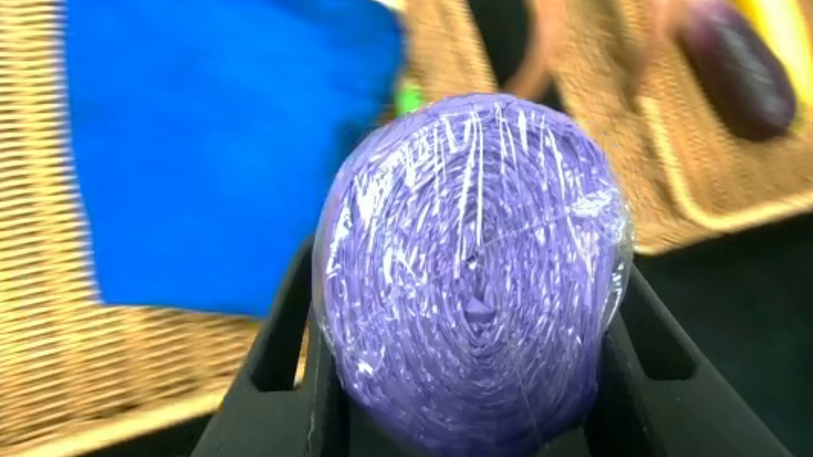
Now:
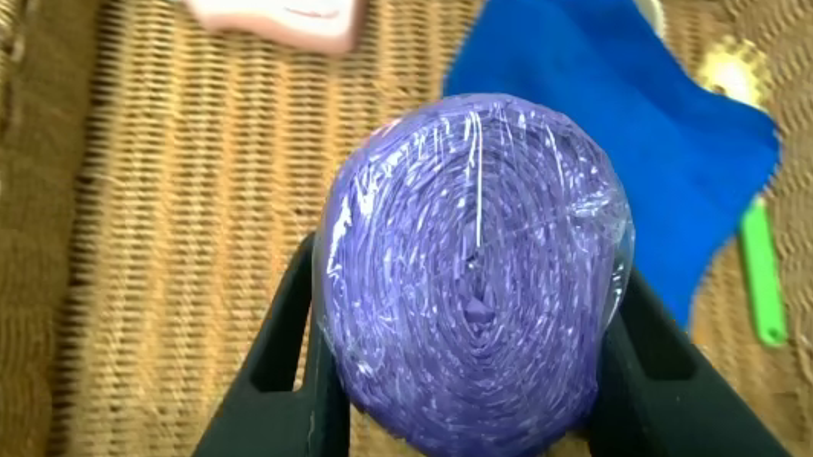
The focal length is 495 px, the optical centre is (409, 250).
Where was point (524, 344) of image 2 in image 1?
moved
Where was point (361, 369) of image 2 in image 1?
moved
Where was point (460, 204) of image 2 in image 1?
moved
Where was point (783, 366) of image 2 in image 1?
hidden
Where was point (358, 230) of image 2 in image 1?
moved
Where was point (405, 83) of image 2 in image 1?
[35, 38]
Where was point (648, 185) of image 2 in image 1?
[277, 91]
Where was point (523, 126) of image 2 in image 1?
moved
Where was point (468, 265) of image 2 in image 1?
moved
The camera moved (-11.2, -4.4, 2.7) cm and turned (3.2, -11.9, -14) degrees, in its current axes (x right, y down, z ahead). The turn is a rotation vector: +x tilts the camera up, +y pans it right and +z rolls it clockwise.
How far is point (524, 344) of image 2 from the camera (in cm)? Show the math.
In image 1: it moved, so can't triangulate
Depth ≈ 8.2 cm
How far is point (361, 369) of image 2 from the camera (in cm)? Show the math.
In image 1: it moved, so can't triangulate
Depth ≈ 8.4 cm
